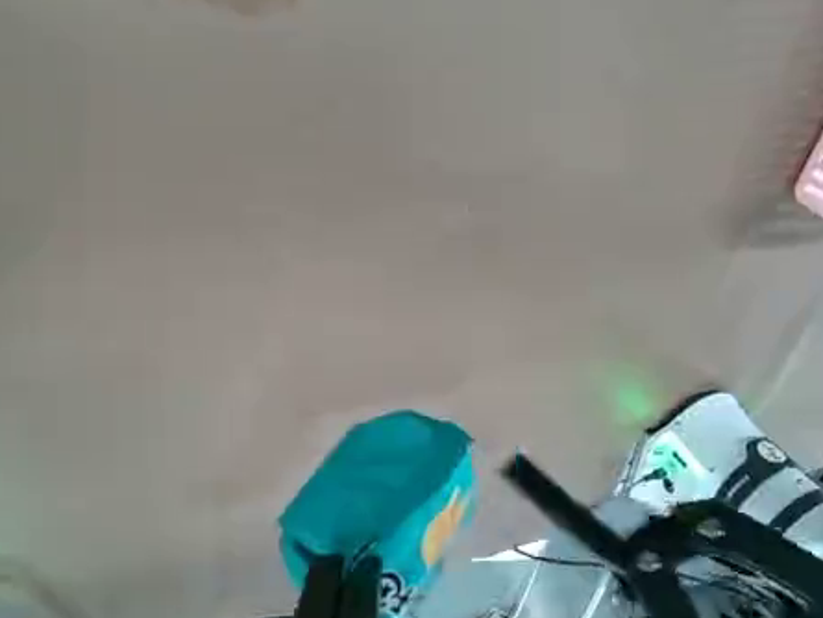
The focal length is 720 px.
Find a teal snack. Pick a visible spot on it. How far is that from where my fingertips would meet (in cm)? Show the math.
Where the fingertips would meet: pixel (347, 593), depth ~ 15.6 cm
Teal snack: pixel (393, 493), depth ~ 16.8 cm
Ahead = object depth - fingertip depth = 16.8 - 15.6 = 1.2 cm
Right of the fingertips ~ 1.0 cm
Down from the fingertips ~ -2.0 cm
Straight-line distance = sqrt(ahead**2 + right**2 + down**2) = sqrt(1.2**2 + 1.0**2 + (-2.0)**2) = 2.5 cm
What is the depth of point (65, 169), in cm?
47.5
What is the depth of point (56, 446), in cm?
60.8
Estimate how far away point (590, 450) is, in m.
0.953
